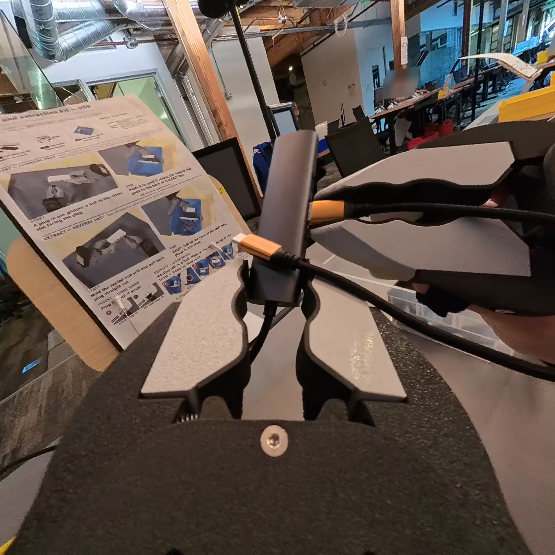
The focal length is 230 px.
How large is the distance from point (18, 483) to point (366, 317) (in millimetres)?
653

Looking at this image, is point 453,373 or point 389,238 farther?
point 453,373

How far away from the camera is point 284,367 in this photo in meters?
0.419

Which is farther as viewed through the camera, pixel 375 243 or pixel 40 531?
pixel 375 243

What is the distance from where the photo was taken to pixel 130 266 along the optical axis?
370 millimetres

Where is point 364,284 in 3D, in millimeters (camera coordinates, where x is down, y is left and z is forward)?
(12, -151, 402)

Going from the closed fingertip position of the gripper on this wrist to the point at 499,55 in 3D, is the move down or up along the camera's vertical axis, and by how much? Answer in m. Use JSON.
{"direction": "up", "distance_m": 1.398}

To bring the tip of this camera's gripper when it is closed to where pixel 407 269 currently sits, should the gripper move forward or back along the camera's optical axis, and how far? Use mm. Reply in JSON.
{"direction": "back", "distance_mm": 39}

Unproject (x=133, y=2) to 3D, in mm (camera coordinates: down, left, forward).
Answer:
(-2552, 1330, 2158)

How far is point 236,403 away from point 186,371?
328 mm

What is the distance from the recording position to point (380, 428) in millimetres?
55

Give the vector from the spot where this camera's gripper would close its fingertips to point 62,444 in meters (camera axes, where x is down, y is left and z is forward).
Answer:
(0.045, 0.046, -0.092)

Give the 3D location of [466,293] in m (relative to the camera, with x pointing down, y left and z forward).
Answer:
(0.007, -0.078, 0.097)

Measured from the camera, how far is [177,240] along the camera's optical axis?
0.410 m

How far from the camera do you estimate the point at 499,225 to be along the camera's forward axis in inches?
3.93

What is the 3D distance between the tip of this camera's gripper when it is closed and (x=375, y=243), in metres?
0.059

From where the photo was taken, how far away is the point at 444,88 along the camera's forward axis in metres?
4.117

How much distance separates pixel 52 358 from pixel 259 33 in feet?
20.328

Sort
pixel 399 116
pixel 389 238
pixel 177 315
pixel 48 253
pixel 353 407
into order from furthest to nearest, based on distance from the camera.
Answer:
1. pixel 399 116
2. pixel 48 253
3. pixel 389 238
4. pixel 177 315
5. pixel 353 407

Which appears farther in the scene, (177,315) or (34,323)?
(34,323)

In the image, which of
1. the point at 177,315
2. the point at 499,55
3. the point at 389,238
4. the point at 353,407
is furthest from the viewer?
the point at 499,55

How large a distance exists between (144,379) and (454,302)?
0.139 m

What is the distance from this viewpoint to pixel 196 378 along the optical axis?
65 millimetres

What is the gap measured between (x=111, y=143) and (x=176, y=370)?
49.8 centimetres

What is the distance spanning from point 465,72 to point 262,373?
686.2cm

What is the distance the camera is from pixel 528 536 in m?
0.196

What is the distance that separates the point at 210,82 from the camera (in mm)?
2512
